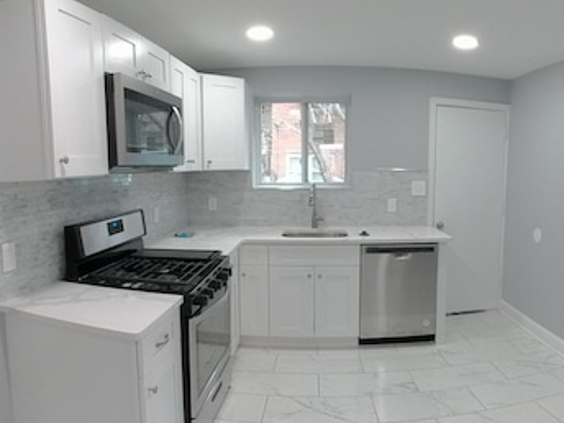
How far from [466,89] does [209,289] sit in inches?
120

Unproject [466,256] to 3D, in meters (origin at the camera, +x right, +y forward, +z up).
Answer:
(1.91, 3.62, -0.46)

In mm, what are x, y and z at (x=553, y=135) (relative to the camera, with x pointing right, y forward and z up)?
(2335, 2906, 652)

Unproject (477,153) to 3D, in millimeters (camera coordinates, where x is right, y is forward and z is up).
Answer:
(1991, 3521, 586)

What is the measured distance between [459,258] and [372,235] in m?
1.18

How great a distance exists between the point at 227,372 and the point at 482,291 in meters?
2.72

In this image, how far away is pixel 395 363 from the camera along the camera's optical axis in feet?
9.23

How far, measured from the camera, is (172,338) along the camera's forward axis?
186cm

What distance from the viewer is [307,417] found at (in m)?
2.26

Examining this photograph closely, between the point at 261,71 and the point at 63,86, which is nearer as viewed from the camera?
the point at 63,86

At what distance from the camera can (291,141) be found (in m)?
3.73

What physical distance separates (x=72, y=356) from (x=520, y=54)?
3434 millimetres

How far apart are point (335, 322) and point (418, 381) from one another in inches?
30.5

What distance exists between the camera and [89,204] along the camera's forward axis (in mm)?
2389

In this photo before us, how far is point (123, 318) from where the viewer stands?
1.65m

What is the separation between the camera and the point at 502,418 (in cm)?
212

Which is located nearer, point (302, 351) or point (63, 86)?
point (63, 86)

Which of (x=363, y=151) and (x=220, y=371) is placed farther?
(x=363, y=151)

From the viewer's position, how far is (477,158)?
11.6 feet

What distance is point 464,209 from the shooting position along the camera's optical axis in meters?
3.56

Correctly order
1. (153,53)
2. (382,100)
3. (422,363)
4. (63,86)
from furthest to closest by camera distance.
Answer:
(382,100) → (422,363) → (153,53) → (63,86)

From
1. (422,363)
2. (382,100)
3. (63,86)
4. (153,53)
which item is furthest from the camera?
(382,100)

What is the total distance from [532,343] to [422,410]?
1.51m
